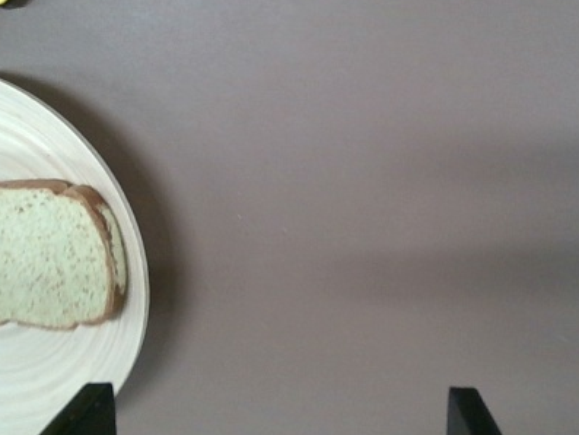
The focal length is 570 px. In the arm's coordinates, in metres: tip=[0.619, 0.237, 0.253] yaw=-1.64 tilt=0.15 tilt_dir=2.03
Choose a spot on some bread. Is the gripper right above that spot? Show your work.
Bread: pixel (35, 243)
Where the gripper would land: (350, 210)
Gap right in the image ≈ -0.219 m
Gap up in the image ≈ -0.018 m
Image right, in the arm's axes = (cos(yaw), sin(yaw)) = (cos(-1.64), sin(-1.64)) = (-0.069, -0.998)
Image up, in the arm's axes = (-sin(yaw), cos(yaw)) = (0.998, -0.069)
Move = gap right * image right + gap up * image up = -0.219 * (-0.069, -0.998) + (-0.018) * (0.998, -0.069) = (-0.003, 0.220) m
Goal = tip + move = (0.619, 0.237) + (-0.003, 0.220) = (0.616, 0.457) m
Length of the move = sqrt((-0.003)^2 + 0.220^2) = 0.220 m
Lined up (within 0.02 m)? 0.220 >= 0.02, so no
